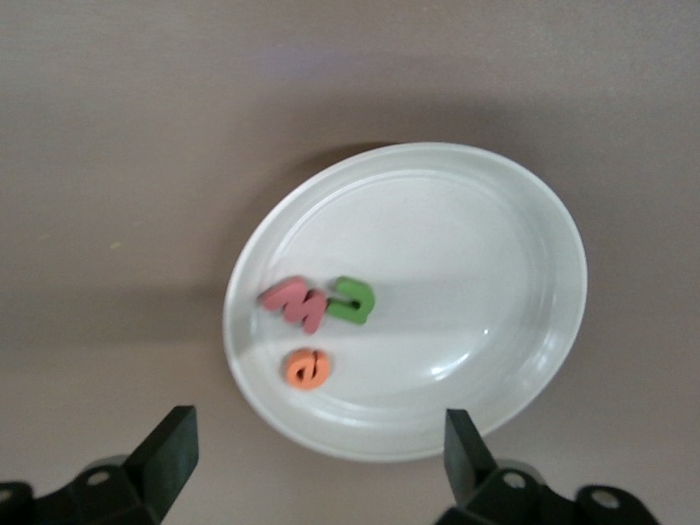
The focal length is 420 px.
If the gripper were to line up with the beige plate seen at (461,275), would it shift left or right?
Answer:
right
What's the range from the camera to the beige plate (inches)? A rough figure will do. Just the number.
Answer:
10
